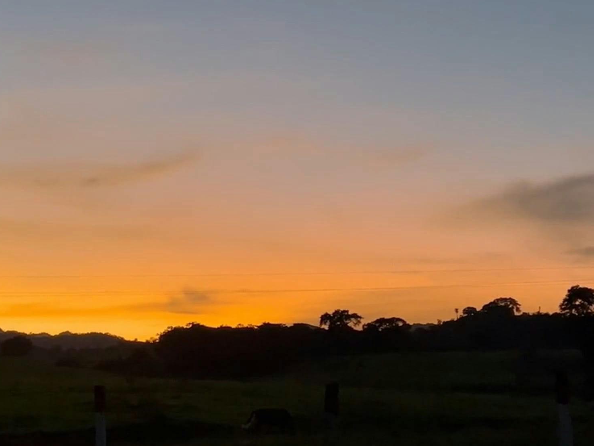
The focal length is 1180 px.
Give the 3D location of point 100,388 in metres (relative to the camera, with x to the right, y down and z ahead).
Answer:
(-1.84, 1.55, 10.94)

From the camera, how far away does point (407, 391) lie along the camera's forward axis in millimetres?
57841

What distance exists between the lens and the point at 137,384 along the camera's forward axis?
197ft

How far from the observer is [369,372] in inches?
2959

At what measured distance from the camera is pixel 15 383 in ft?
183

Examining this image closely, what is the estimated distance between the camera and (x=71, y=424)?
37781 mm

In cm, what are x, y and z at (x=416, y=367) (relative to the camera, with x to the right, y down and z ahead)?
(729, 894, 7445)

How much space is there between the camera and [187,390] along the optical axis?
55009 mm

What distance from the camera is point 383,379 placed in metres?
71.0

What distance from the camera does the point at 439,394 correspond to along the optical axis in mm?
55676

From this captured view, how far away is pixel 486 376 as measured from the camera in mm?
69293
